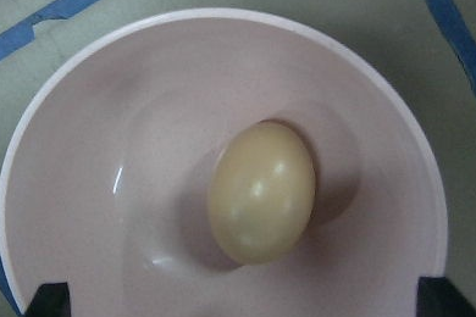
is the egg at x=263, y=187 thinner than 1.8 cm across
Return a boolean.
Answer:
False
